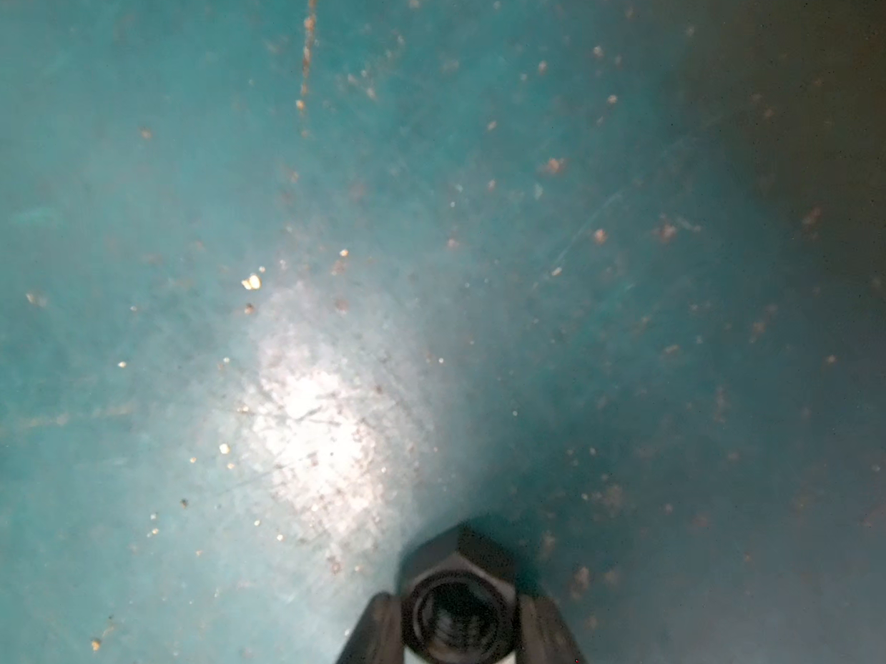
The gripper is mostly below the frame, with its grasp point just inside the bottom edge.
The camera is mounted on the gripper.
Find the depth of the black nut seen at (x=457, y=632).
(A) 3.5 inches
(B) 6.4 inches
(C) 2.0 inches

A

